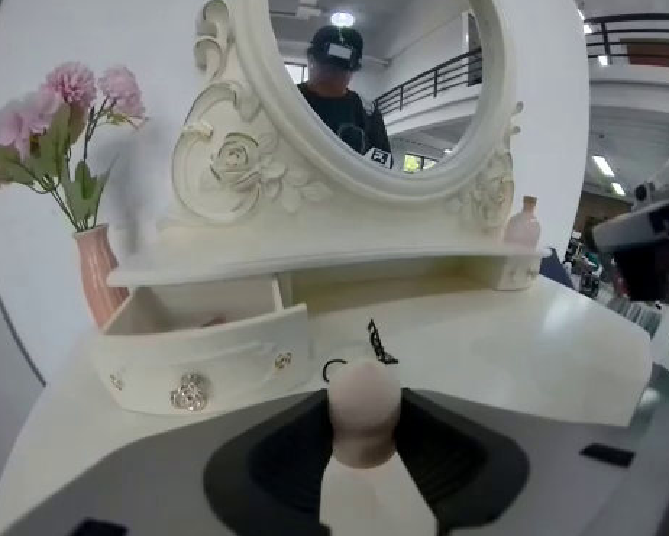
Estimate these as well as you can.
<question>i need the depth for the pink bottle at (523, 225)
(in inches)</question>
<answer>about 14.5 inches</answer>
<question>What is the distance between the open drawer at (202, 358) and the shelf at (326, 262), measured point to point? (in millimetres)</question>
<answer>about 139 millimetres</answer>
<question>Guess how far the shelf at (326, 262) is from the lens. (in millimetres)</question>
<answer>about 221 millimetres</answer>
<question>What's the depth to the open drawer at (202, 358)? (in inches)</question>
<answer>about 4.9 inches</answer>
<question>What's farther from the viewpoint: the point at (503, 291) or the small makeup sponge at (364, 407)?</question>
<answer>the point at (503, 291)</answer>
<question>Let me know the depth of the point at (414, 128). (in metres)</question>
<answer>about 4.627 metres</answer>
